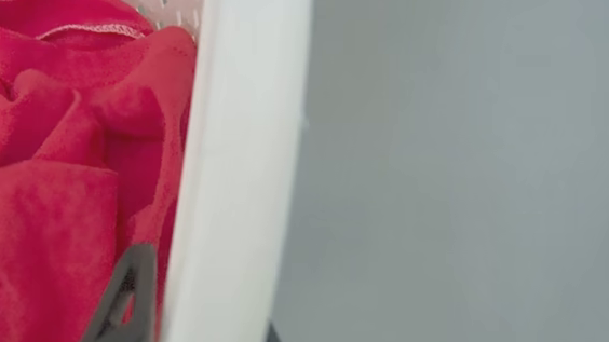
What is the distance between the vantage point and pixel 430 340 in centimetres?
22.3

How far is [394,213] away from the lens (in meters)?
0.232

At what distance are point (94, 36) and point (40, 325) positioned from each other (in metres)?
0.101

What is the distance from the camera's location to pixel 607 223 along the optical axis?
0.238m

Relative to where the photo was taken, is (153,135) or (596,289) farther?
(596,289)

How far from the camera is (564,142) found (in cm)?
24.3

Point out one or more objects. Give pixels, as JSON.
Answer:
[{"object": "handle", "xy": [225, 136]}]

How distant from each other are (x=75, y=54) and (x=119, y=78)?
0.020 m

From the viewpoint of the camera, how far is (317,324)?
0.222 m

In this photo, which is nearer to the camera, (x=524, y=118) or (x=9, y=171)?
(x=9, y=171)

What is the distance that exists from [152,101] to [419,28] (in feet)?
0.444

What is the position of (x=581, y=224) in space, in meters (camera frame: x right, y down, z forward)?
(0.104, 0.022, 0.237)

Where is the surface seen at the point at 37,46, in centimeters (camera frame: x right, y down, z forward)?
(-8.8, -4.2, 16.7)

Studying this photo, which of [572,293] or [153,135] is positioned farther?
[572,293]

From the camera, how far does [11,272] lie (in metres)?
0.130

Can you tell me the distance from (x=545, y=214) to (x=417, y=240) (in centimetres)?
4.9

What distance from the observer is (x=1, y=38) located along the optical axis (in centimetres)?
16.2

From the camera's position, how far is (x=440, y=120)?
0.793 feet
